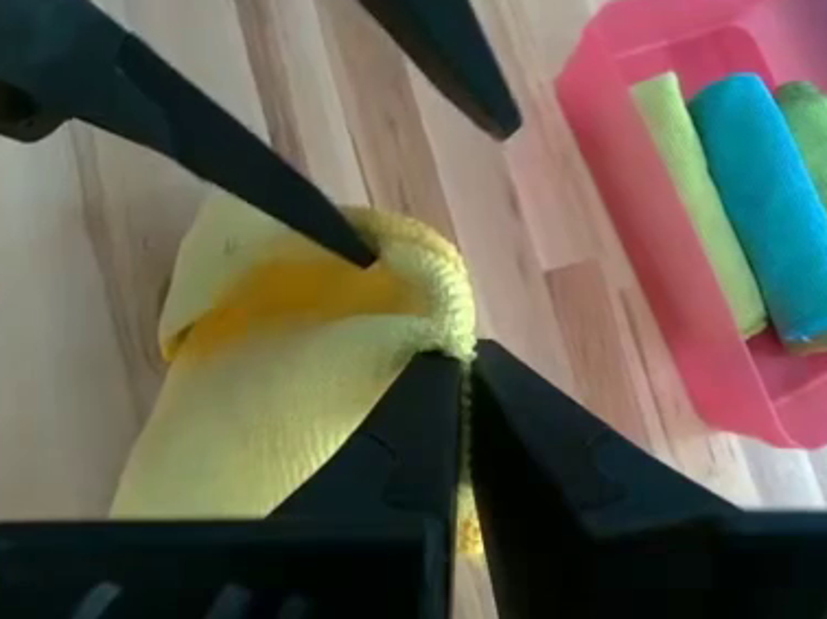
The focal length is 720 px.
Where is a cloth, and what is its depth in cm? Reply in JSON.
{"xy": [657, 95], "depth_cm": 40.1}
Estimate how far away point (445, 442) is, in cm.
7.2
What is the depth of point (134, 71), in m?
0.118
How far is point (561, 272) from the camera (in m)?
0.410
